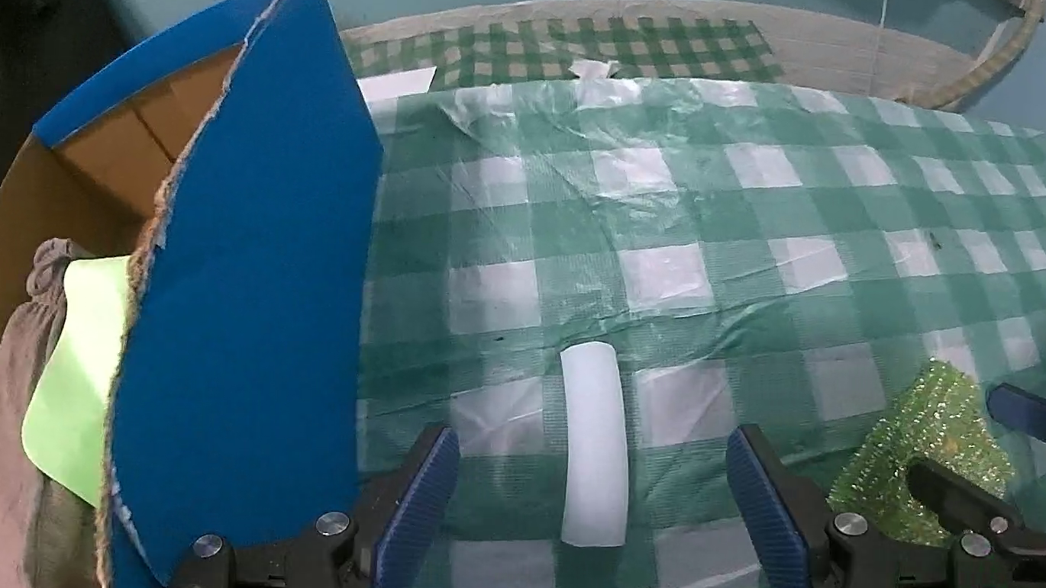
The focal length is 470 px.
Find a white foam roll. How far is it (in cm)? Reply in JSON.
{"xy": [595, 441], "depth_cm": 14.6}
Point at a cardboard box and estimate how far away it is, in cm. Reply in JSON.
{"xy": [234, 281], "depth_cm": 8.6}
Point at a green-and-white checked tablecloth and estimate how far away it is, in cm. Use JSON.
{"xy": [746, 281], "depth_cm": 18.9}
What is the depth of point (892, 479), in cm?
13.9
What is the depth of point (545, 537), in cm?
14.3
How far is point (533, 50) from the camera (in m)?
0.756
